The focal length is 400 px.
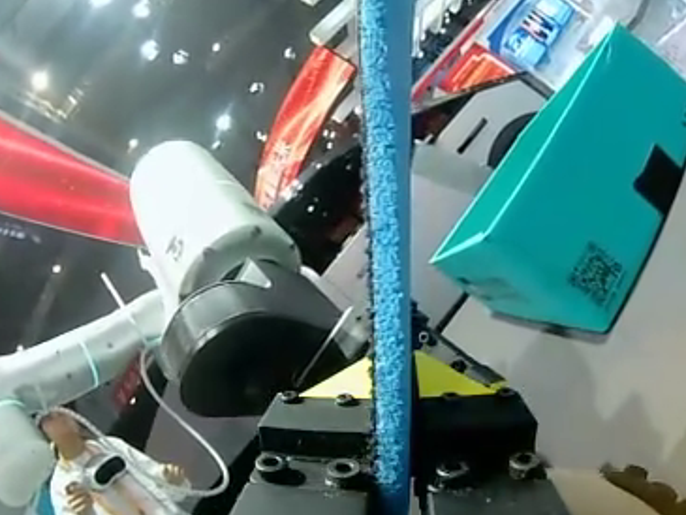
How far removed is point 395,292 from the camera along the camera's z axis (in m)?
0.070

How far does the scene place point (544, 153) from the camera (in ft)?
0.955

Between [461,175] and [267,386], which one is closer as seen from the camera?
[267,386]

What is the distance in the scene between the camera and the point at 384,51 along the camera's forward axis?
0.061 meters

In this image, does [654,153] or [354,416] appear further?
[654,153]

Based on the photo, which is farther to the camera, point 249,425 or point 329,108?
point 329,108

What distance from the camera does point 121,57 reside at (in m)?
4.679

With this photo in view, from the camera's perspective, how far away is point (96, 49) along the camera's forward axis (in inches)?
170.87

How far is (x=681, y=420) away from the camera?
0.146m

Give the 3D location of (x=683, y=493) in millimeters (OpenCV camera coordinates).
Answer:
(154, 123, 113)

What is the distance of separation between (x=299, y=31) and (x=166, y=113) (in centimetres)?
287.3

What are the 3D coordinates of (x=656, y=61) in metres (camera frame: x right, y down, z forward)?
(0.329, -0.202, 0.286)

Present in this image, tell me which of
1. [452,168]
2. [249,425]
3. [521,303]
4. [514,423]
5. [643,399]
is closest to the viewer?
[514,423]

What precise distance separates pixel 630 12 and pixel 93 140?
862.5 cm

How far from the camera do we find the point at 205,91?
6.088 meters

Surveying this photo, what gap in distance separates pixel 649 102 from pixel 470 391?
1.242ft

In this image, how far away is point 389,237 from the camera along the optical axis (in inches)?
2.68

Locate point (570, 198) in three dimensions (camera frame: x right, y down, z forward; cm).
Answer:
(18.6, -4.6, 28.7)

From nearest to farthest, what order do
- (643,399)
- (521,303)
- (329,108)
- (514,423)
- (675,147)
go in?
(514,423) < (643,399) < (675,147) < (521,303) < (329,108)

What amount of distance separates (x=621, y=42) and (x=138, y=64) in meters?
6.328

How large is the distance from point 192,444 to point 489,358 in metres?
2.598

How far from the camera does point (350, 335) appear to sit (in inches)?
7.72

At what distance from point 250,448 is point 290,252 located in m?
2.570
